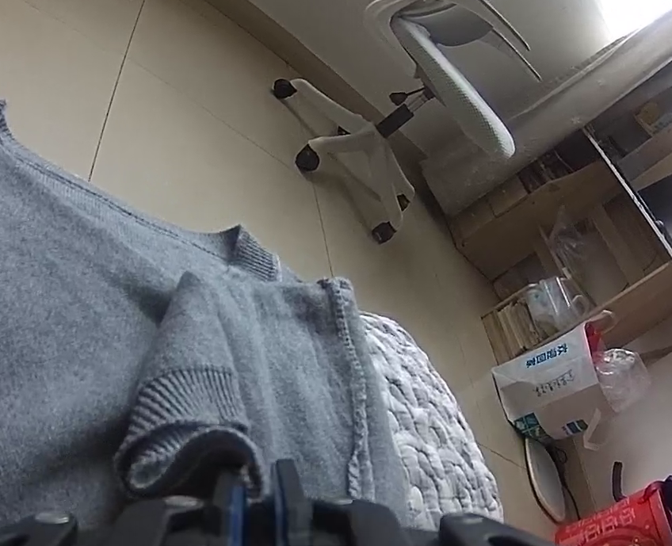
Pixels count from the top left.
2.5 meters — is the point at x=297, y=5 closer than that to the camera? yes
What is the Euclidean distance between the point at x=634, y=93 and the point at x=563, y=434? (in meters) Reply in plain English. Going straight from the point at x=634, y=93 to the point at x=563, y=434 covers 1.43 meters.
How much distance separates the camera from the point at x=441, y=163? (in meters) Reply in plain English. The estimated depth of the point at x=441, y=163 from the camera is 2.36 meters.
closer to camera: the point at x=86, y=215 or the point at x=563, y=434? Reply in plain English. Looking at the point at x=86, y=215 and the point at x=563, y=434, what sits nearer the lens is the point at x=86, y=215.
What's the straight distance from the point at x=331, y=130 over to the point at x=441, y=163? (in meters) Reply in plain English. The distance separating the point at x=331, y=130 and the point at x=441, y=163 is roughly 0.66 meters.
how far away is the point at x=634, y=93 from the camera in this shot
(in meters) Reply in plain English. The z-distance from the camera to the point at x=634, y=93 is 2.17 meters.
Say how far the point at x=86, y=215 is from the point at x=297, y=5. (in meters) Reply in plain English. Measured in 3D, the distance from the point at x=86, y=215 to the point at x=297, y=5 is 1.95 meters.
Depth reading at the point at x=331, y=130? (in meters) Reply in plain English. The point at x=331, y=130 lies at roughly 1.87 meters from the camera.
